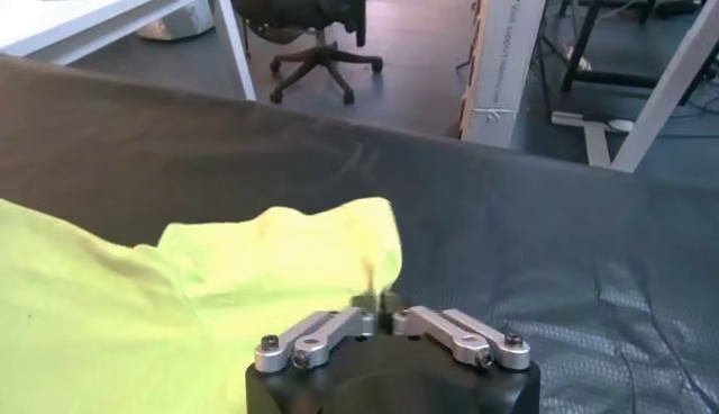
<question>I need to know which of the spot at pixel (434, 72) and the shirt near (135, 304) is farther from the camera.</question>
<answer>the spot at pixel (434, 72)</answer>
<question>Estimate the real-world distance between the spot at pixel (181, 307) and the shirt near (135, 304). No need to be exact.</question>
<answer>approximately 3 cm</answer>
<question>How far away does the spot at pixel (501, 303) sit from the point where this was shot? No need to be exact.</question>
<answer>approximately 22 cm</answer>
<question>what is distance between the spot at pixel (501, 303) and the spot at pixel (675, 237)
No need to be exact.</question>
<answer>approximately 14 cm</answer>
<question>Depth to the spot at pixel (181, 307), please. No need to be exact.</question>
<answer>approximately 25 cm</answer>
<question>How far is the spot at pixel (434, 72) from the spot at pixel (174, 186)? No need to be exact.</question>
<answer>approximately 194 cm</answer>
